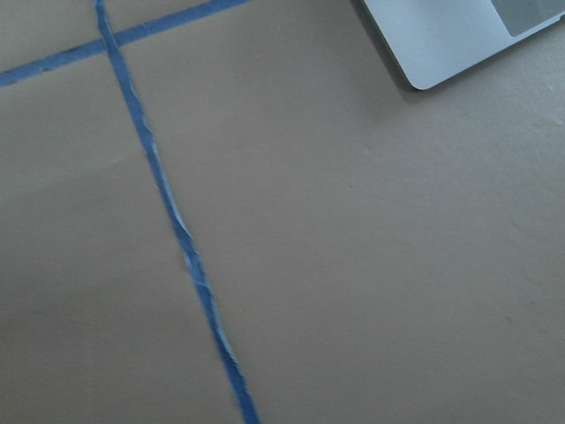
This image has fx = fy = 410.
**What's the distance from my viewpoint to the spot at (324, 155)? Use mm. Format: JSON**
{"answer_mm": 289}

**How far away does the spot at (468, 94) sit from the point where this was shot? Use mm. Format: JSON**
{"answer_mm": 301}

**Can you tell how far the spot at (282, 364) is from the camera? Use mm. Format: JSON**
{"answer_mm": 277}

**Estimate the true distance between the spot at (324, 155) and the spot at (119, 208). Use mm. Format: JSON**
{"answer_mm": 145}

